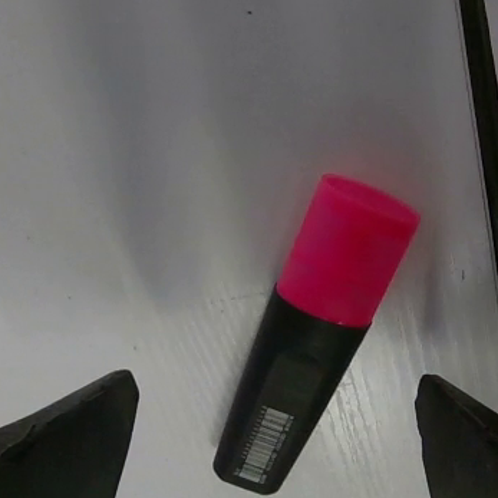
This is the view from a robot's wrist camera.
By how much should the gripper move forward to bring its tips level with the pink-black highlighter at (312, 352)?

0.8cm from the fingertips.

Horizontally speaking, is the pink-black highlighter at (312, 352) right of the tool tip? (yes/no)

yes

